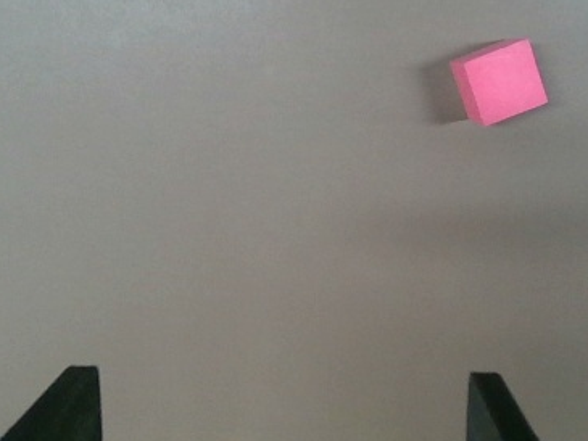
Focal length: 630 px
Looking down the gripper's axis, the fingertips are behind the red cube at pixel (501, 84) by 15.1in.
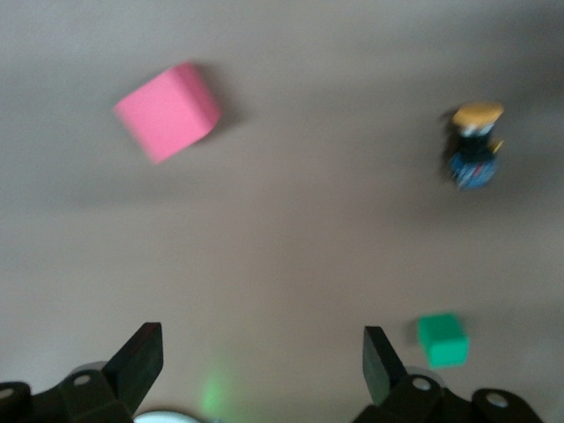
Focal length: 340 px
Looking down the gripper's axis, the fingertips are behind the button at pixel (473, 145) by 7.3in.
